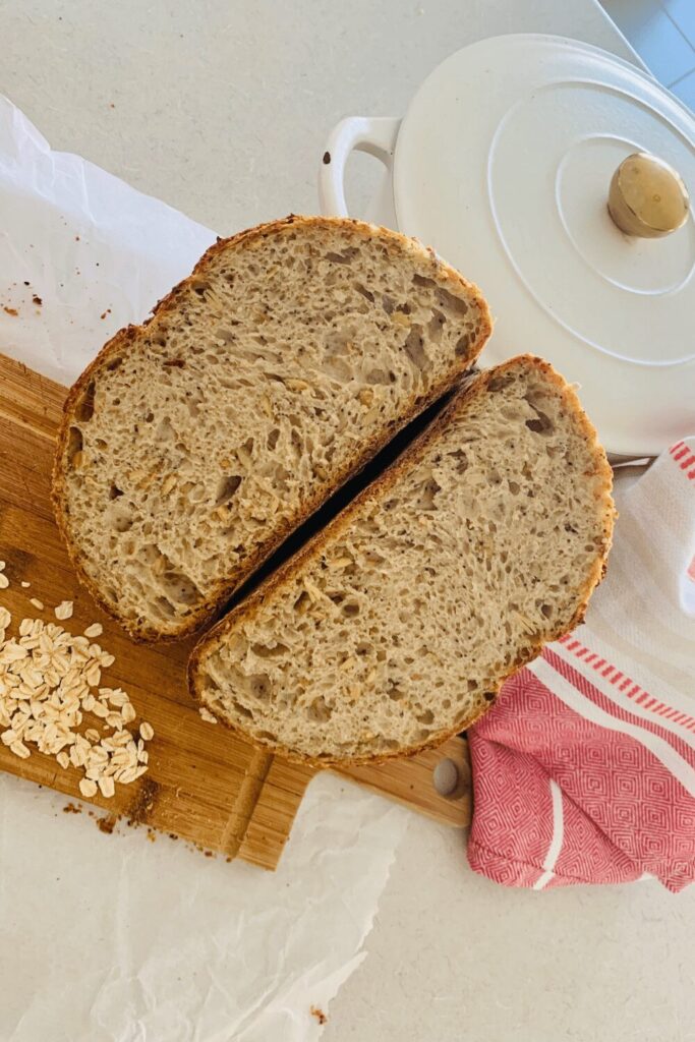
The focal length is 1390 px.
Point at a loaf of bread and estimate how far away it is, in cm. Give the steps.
Pixel: (250, 407)
Edge pixels: (78, 570), (422, 248)
Apparent span = √((422 − 78)² + (570 − 248)²) = 471 px
Physical span ≈ 20.5 cm
Distance from the camera = focal length × physical span ÷ apparent span = 1390 × 20.5 ÷ 471 = 60.5 cm
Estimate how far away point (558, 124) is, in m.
0.62
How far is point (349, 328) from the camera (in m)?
0.60
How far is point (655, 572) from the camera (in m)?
0.66
